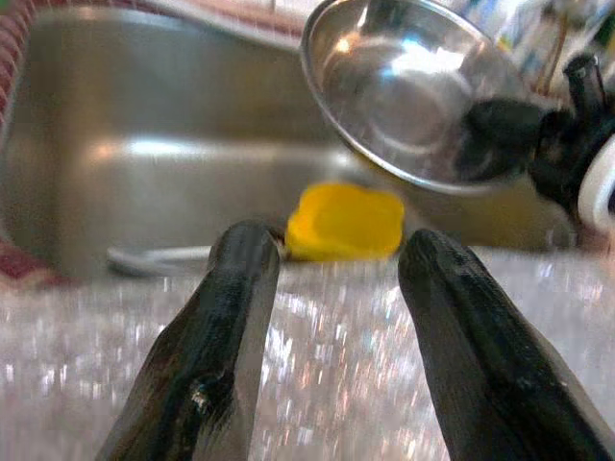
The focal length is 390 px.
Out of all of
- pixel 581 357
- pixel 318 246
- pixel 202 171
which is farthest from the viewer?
pixel 202 171

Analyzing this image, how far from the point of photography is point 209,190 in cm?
41.5

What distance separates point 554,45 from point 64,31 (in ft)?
2.177

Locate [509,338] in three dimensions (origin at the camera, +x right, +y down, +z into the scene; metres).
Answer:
(0.033, 0.018, 0.062)

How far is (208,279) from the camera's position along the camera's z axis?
0.246 ft

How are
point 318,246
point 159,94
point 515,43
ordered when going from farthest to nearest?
point 515,43 > point 159,94 > point 318,246

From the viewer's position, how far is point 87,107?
342 millimetres

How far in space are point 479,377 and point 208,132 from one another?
0.423 meters

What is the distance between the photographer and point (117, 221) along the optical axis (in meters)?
0.350

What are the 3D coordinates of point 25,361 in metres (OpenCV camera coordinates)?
(-0.071, 0.033, 0.097)

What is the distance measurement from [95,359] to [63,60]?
11.20 inches

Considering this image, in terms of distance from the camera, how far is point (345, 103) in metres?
0.242

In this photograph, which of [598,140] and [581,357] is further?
[598,140]

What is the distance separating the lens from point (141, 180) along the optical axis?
0.394 meters

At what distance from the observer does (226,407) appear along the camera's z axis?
5.7 centimetres

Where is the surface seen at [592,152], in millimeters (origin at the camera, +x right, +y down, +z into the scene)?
(164, -45, 220)

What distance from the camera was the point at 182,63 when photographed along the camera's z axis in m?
0.372

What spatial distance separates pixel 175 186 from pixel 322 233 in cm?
16.8

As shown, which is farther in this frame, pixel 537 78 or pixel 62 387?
pixel 537 78

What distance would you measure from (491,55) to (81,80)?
335 mm

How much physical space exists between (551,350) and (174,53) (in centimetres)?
39.0

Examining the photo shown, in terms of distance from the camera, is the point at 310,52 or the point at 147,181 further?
the point at 147,181

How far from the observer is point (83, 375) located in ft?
0.336
